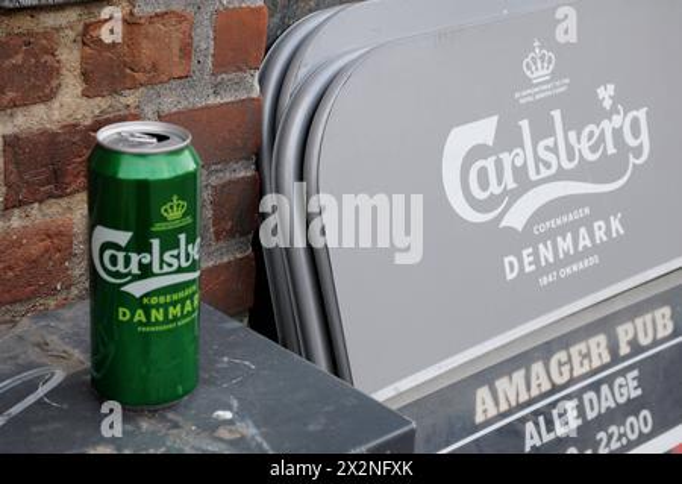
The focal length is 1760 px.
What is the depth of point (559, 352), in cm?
140.6
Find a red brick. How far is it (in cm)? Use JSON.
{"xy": [137, 53], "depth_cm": 118.9}
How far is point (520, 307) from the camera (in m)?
1.36
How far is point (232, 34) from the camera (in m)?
1.24
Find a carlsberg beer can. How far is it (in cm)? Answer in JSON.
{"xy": [143, 264], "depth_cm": 102.2}
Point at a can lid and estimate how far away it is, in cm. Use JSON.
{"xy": [144, 137], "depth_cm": 104.7}
